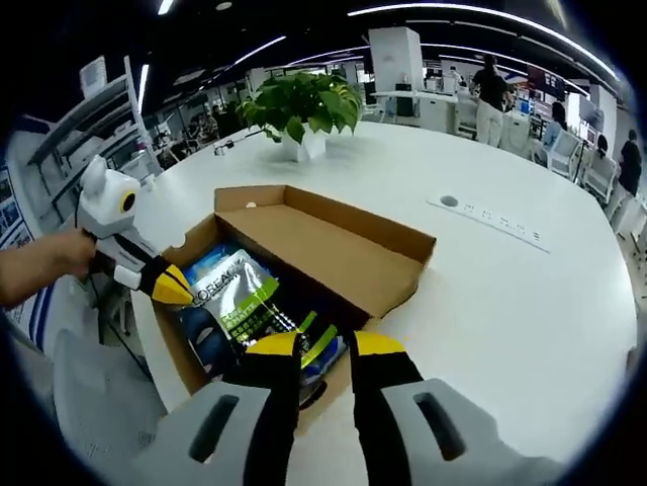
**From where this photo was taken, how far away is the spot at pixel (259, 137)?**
The camera is 3.6 ft from the spot at pixel (259, 137).

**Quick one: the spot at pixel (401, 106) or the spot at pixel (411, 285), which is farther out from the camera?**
My answer is the spot at pixel (401, 106).

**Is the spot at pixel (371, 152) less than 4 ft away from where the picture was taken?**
Yes.

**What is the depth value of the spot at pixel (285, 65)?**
Looks like 15.8 ft.

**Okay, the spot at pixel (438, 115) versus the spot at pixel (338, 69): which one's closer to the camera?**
Looks like the spot at pixel (438, 115).

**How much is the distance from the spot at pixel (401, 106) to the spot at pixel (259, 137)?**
Close to 13.6 ft.

